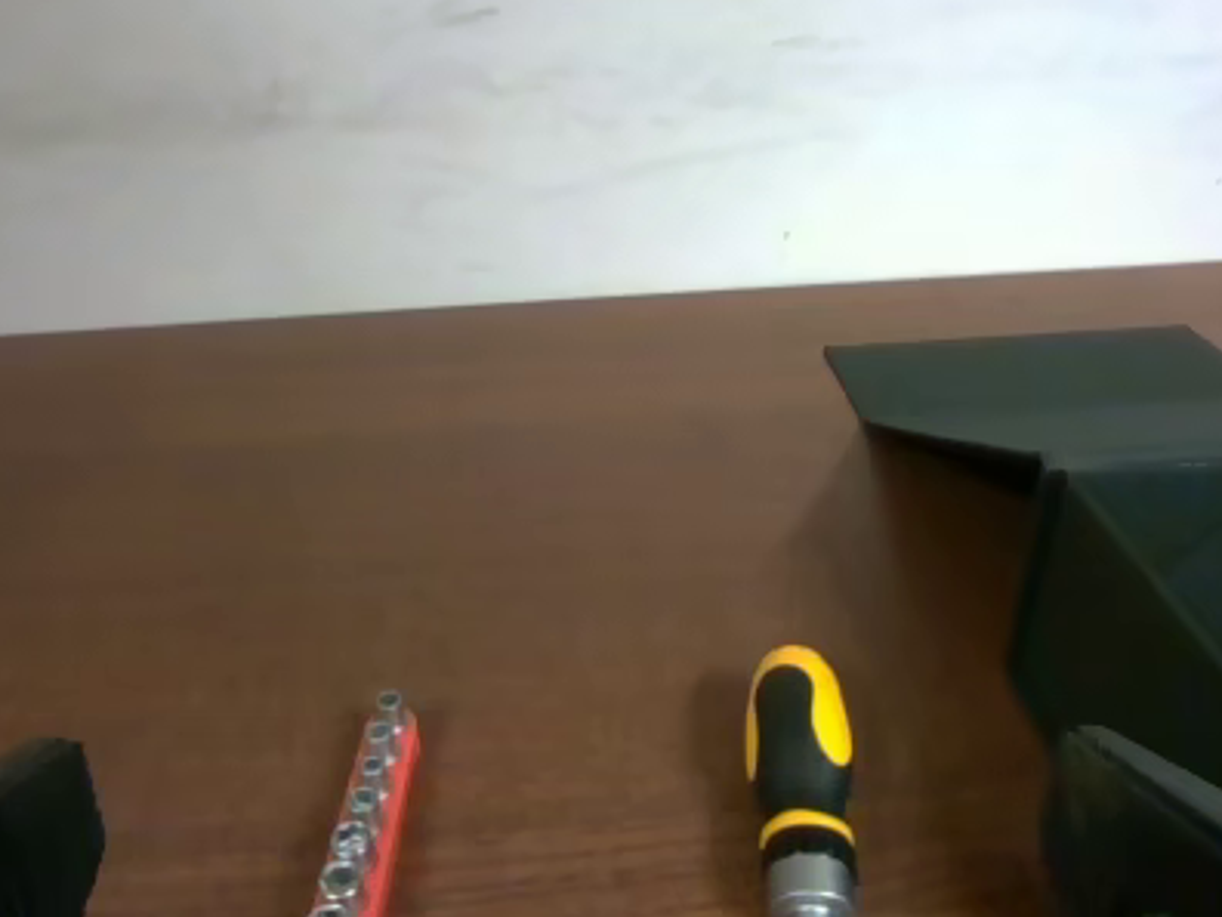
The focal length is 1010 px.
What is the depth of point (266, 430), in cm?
50.0
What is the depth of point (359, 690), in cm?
34.3
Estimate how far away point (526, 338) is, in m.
0.581
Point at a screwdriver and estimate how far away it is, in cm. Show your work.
Location: (797, 711)
Endpoints: (764, 816), (845, 814)
Size in the image = √((845 − 764)² + (816 − 814)²) = 81 px
Physical size ≈ 2.1 cm
Depth = focal length × physical size ÷ size in the image = 1010 × 2.1 ÷ 81 = 26.2 cm
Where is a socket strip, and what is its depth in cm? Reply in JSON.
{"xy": [359, 875], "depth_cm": 25.8}
